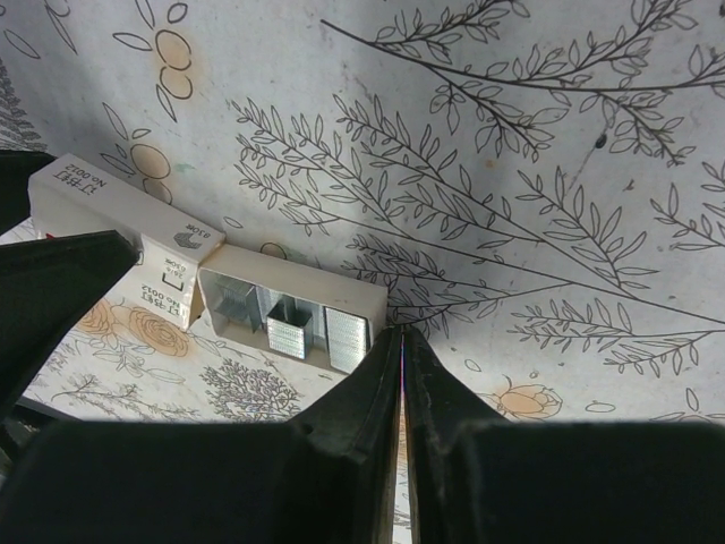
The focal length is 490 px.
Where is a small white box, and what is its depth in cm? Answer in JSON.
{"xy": [305, 312], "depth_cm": 14.8}
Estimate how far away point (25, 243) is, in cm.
11.6
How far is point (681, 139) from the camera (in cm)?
9.4
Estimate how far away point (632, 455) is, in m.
0.032
